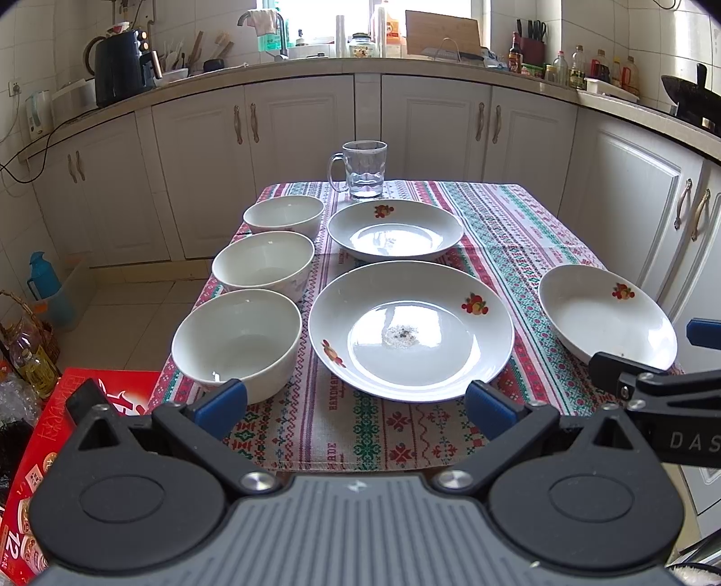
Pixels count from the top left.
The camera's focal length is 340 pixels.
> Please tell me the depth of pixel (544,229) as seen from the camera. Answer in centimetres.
approx. 50.0cm
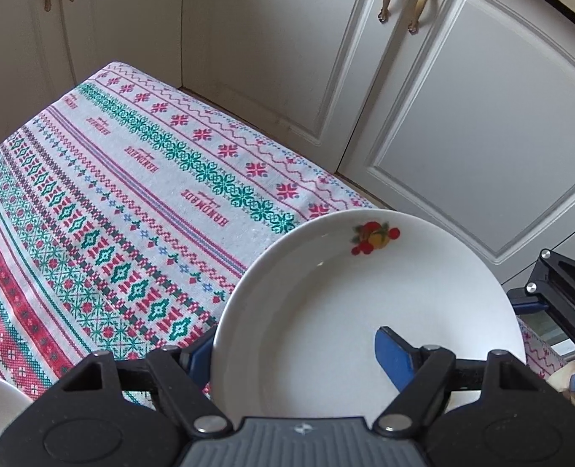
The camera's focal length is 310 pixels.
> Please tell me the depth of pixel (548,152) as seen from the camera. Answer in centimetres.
approx. 45.8cm
